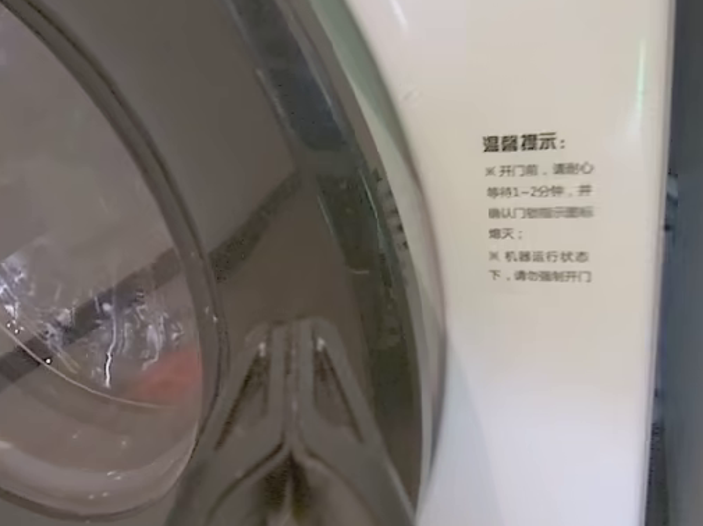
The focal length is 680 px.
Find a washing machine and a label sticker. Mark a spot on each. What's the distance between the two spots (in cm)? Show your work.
Washing machine: pixel (124, 43), depth ≈ 19.0 cm
Label sticker: pixel (539, 199), depth ≈ 19.0 cm
Difference in the image plane ≈ 12.4 cm
Depth difference = 19.0 - 19.0 = 0.0 cm
Straight-line distance = sqrt(difference in the image plane^2 + depth difference^2) = sqrt(12.4^2 + 0.0^2) = 12.4 cm
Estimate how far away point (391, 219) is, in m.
0.19
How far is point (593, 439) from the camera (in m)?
0.22
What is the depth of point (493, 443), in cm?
23.3
